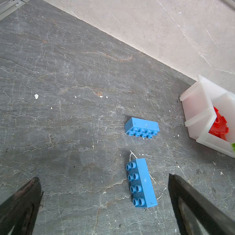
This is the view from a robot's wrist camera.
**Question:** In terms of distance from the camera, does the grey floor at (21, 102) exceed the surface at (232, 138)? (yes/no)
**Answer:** No

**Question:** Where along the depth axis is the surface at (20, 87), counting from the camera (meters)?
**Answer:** Somewhere near 0.222 m.

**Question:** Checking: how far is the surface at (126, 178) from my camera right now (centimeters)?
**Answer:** Around 23.4 cm.

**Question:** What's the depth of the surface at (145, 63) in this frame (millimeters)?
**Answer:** It's about 454 mm away.

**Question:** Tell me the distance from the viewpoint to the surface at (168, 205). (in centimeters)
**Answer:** Maybe 24.6 cm.

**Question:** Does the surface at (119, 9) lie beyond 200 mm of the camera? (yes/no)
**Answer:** Yes

